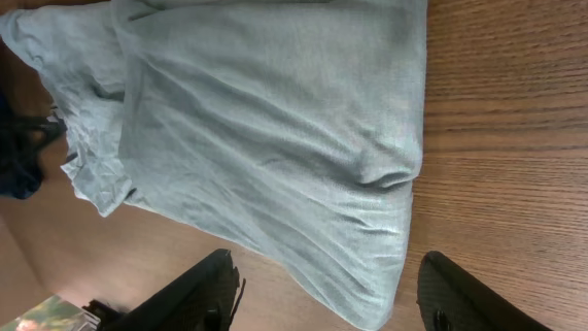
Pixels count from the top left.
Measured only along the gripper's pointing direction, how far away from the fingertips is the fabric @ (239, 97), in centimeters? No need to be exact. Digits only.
14
